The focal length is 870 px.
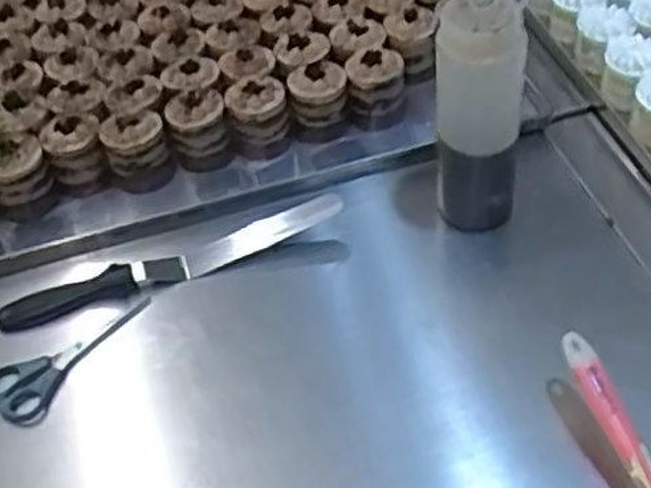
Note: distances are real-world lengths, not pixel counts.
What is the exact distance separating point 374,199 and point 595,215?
8.07 inches

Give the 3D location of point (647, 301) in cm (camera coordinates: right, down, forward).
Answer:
(26.6, 4.8, 71.2)

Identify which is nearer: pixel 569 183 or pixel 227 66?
pixel 569 183

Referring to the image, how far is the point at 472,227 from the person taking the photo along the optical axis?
0.793 meters

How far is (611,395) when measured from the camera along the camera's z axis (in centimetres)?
60.5

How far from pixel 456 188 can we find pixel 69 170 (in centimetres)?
37.1

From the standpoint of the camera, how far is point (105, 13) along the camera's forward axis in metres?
0.991

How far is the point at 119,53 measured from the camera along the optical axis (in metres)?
0.925

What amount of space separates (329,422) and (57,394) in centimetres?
22.4

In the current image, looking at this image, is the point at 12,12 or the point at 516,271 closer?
the point at 516,271

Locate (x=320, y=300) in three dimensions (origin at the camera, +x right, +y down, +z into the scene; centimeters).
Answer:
(-0.4, 4.9, 75.9)

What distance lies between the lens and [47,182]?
841mm

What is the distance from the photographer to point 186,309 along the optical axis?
2.519ft

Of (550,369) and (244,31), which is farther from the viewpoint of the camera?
(244,31)

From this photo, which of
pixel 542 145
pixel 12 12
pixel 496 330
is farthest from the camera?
pixel 12 12

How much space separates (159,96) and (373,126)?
218 millimetres

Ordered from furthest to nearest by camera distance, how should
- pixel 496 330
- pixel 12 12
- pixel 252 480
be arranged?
pixel 12 12, pixel 496 330, pixel 252 480

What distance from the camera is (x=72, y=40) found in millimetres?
952

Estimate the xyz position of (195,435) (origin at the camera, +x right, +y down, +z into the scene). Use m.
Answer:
(-0.100, 0.148, 0.681)

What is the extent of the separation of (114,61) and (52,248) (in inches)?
8.88

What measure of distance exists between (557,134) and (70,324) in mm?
504

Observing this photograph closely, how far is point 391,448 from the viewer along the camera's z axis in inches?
25.90

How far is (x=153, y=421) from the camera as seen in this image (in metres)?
0.692
